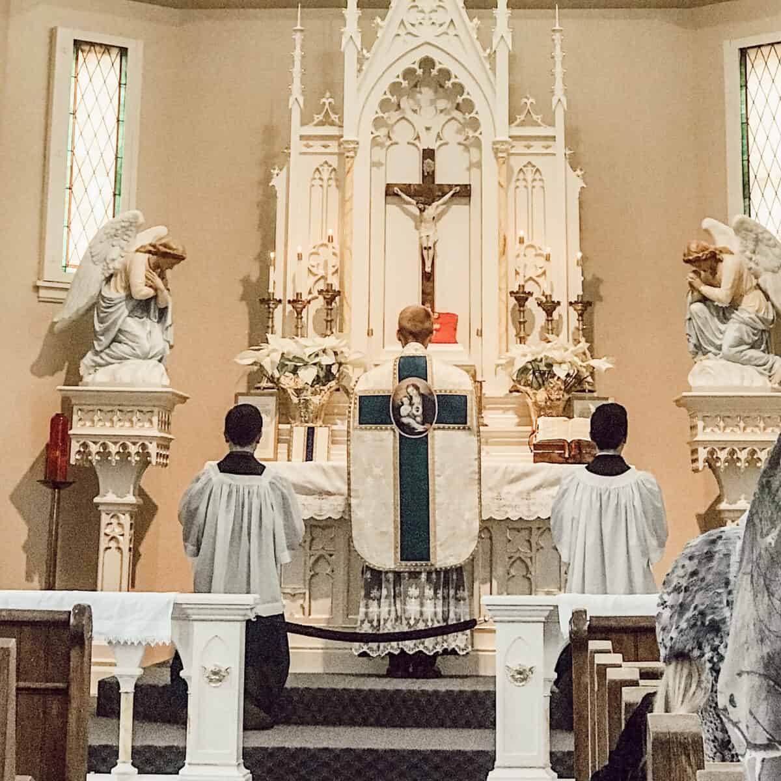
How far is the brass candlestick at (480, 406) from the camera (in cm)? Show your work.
Endpoints: (478, 380), (481, 426)
Actual span ≈ 32.2 cm
Apparent span = √((481 − 478)² + (426 − 380)²) = 46 px
Focal length ≈ 1240 px
Depth = focal length × actual span ÷ apparent span = 1240 × 32.2 ÷ 46 = 868.0 cm
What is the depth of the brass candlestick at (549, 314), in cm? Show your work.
Endpoints: (543, 294), (555, 334)
Actual span ≈ 31.5 cm
Apparent span = √((555 − 543)² + (334 − 294)²) = 42 px
Depth = focal length × actual span ÷ apparent span = 1240 × 31.5 ÷ 42 = 930.0 cm
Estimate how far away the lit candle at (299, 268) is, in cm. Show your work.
Endpoints: (300, 246), (299, 292)
Actual span ≈ 36.0 cm
Apparent span = √((300 − 299)² + (292 − 246)²) = 46 px
Depth = focal length × actual span ÷ apparent span = 1240 × 36.0 ÷ 46 = 970.4 cm
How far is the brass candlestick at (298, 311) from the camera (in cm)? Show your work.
Endpoints: (302, 294), (294, 334)
Actual span ≈ 31.2 cm
Apparent span = √((302 − 294)² + (334 − 294)²) = 41 px
Depth = focal length × actual span ÷ apparent span = 1240 × 31.2 ÷ 41 = 943.6 cm
